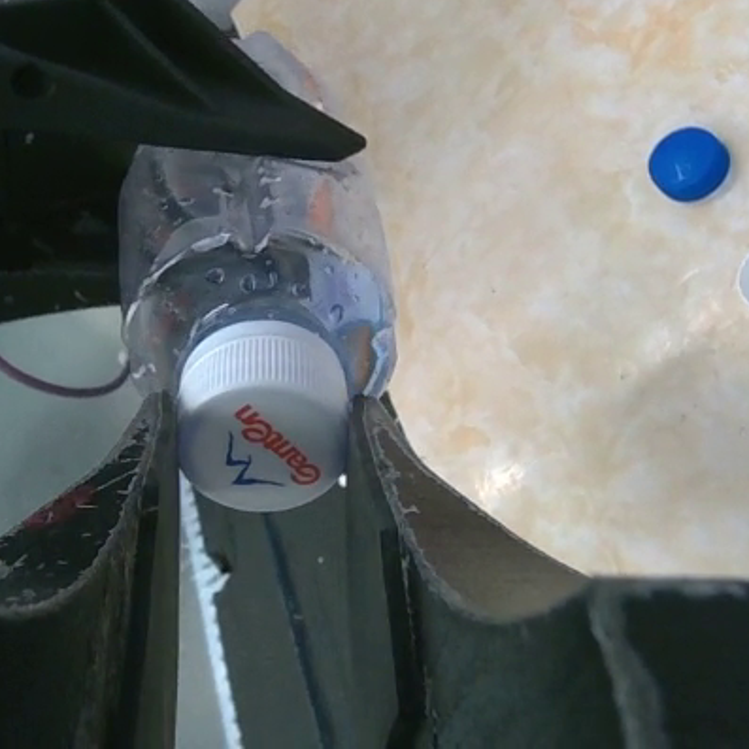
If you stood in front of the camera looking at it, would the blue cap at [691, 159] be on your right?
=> No
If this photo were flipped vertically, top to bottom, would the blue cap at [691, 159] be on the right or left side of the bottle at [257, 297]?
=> Right
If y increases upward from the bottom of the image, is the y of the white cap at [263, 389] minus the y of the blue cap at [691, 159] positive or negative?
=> Negative
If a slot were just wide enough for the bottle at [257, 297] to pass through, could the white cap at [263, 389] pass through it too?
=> Yes
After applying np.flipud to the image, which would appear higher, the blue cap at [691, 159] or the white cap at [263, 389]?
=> The white cap
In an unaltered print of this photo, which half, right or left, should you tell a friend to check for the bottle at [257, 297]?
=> Left
